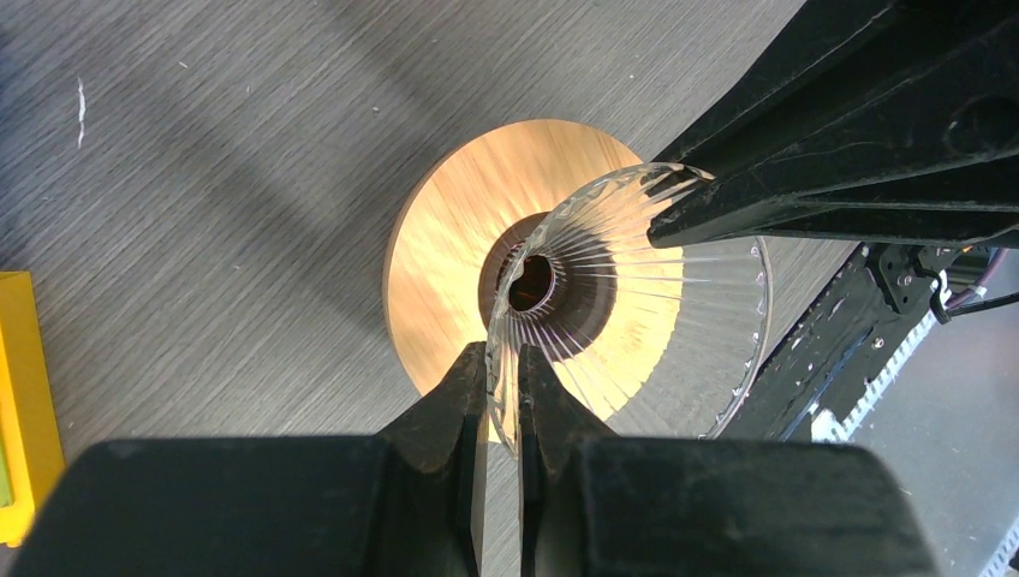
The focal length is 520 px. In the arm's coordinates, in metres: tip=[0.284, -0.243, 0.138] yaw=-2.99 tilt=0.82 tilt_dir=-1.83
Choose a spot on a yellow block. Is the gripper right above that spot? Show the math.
Yellow block: at (30, 451)
Where the gripper would land: (466, 332)
Offset right in the picture ≈ -0.147 m
Offset up in the picture ≈ -0.047 m
Picture right, in the arm's axes = (cos(yaw), sin(yaw)) = (cos(-2.99), sin(-2.99)) = (-0.989, -0.151)
Picture up, in the arm's axes = (-sin(yaw), cos(yaw)) = (0.151, -0.989)
Move = offset right * picture right + offset up * picture up = -0.147 * (-0.989, -0.151) + (-0.047) * (0.151, -0.989) = (0.138, 0.069) m
Goal = tip + move = (0.284, -0.243) + (0.138, 0.069) = (0.422, -0.174) m
Distance to move = sqrt(0.138^2 + 0.069^2) = 0.154 m
Lined up (within 0.02 m)? 0.154 >= 0.02, so no
